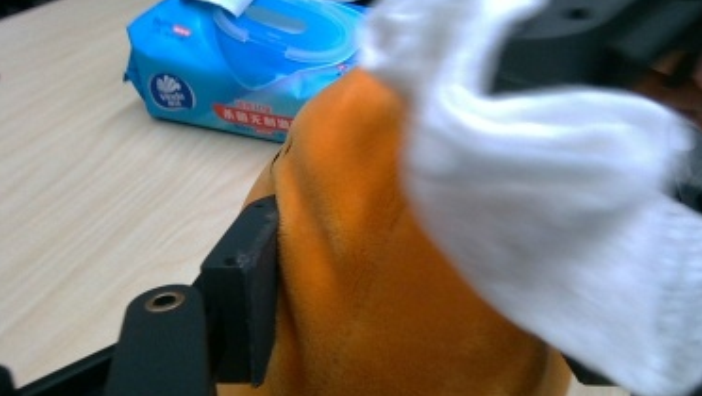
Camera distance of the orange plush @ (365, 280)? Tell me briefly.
About 0.080 m from the camera.

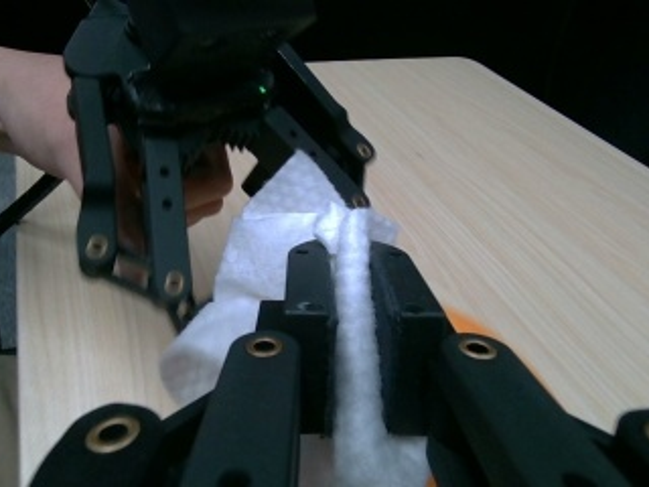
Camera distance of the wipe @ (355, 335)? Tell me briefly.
About 0.085 m from the camera.

